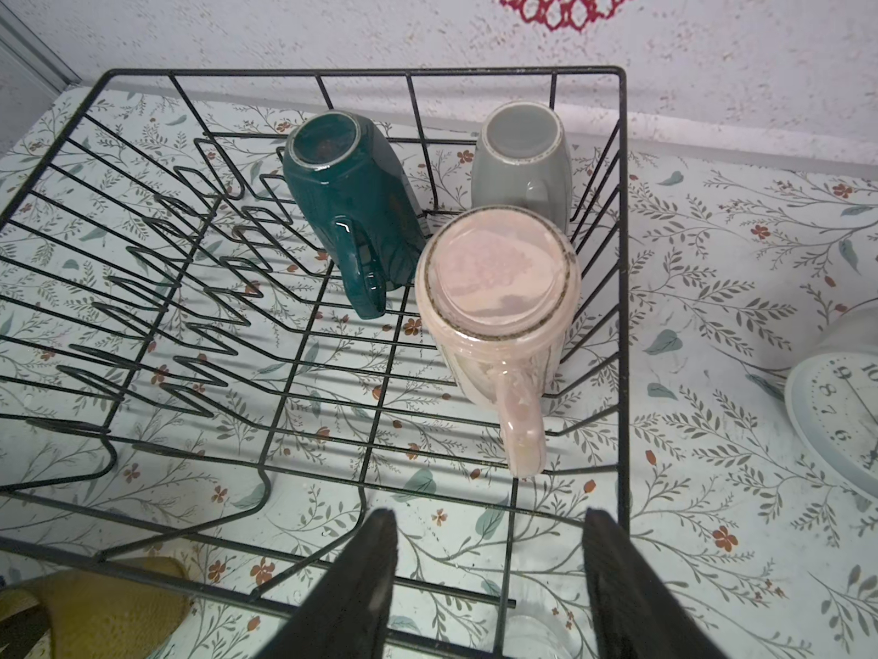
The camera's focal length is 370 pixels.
1. Roughly how far is the grey mug at column 522, row 155 from the dark teal mug at column 349, row 193 in the actual scene in centimeters?
around 11.3 cm
2. How wide is the dark teal mug at column 349, row 193, so I know how far to open the claw in centimeters?
around 7.4 cm
3. what depth is the grey mug at column 522, row 155 at
In centimeters, please.
around 23.4 cm
4. Out of the tall pink mug at column 498, row 285 and the dark teal mug at column 349, row 193, which is closer in?
the tall pink mug
